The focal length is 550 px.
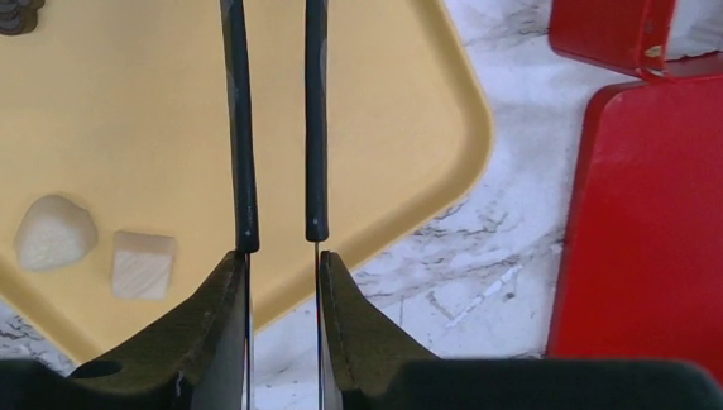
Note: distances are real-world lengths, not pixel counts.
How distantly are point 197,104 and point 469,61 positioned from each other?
0.117m

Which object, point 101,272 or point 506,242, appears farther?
point 506,242

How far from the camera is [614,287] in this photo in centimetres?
34.5

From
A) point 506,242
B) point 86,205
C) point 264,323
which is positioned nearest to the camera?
point 86,205

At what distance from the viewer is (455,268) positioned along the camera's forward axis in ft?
0.996

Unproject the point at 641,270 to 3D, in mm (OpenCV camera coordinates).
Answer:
(168, 39, 346)

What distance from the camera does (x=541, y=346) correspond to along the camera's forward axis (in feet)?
1.147

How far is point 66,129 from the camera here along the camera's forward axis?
0.683 feet

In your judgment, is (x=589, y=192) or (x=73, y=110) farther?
(x=589, y=192)

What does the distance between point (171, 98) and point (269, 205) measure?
0.215 feet

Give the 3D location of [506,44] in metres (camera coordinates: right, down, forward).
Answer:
(0.066, -0.074, 0.257)

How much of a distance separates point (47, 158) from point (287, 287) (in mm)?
123

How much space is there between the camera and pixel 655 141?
306mm

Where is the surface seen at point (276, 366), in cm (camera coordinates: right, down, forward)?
(-4.7, 8.7, 29.4)

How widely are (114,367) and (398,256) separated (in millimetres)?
226

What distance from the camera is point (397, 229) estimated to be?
0.268 metres

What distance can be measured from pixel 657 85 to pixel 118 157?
26.4 centimetres

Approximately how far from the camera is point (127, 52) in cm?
20.4

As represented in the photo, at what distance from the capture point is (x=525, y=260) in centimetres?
31.6

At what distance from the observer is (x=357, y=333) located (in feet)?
0.291

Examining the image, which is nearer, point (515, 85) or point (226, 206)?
point (226, 206)

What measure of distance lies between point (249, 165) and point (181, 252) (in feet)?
0.431

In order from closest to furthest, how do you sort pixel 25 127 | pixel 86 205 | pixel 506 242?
pixel 25 127 < pixel 86 205 < pixel 506 242
